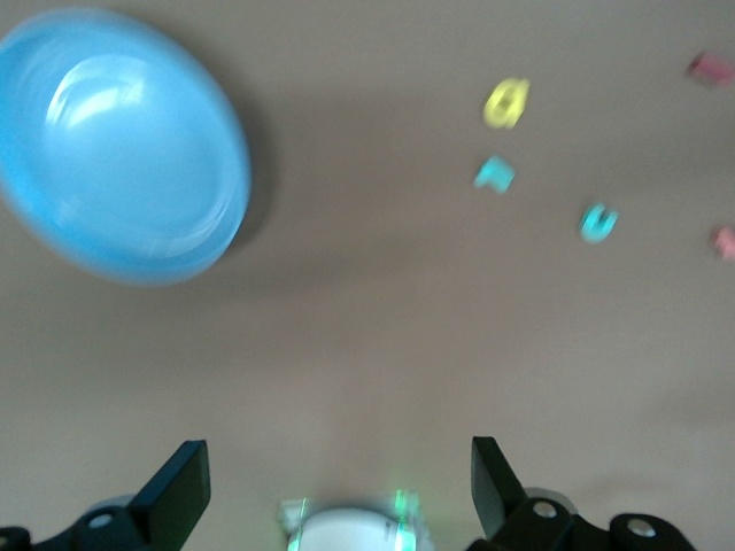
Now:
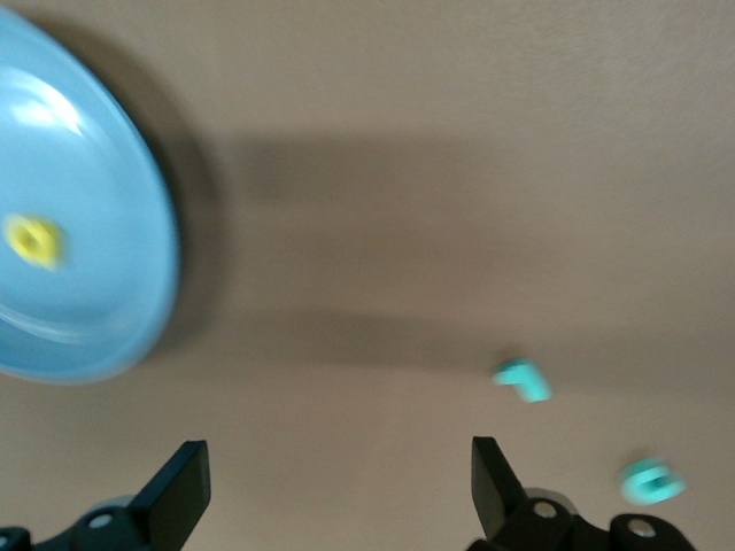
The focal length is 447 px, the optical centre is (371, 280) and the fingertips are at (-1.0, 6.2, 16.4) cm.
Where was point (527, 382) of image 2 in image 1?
[496, 172]
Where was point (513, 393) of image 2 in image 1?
[490, 190]
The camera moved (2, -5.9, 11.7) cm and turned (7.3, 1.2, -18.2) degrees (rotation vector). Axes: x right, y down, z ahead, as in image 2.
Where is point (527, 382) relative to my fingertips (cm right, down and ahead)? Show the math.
Same point in image 1: (496, 172)
Lens distortion: small
With the camera's turn undone = (496, 172) rotated by (-7.3, -1.2, 18.2) degrees = (502, 272)
Shift in y = 272 − 382 = -110 px
Pixels from centre = 272 − 280 = -8 px
Depth = (focal length × move down − pixels from centre × move ahead) ÷ shift = (447 × (-5.9) − (-8) × 11.7) ÷ (-110) = (-2637.3 − (-93.6)) ÷ (-110) = -2543.7 ÷ (-110) = 23.1 cm
Right of the camera = (x − centre x) × depth ÷ focal length = (527 − 371) × 23.1 ÷ 447 = 8.1 cm
Down from the camera = (y − centre y) × depth ÷ focal length = (382 − 280) × 23.1 ÷ 447 = 5.3 cm
Offset = (right, down, depth) − fingertips = (8.1, 5.3, 23.1) − (-1.0, 6.2, 16.4) = (9.1, -0.9, 6.7) cm
Between the fingers? no
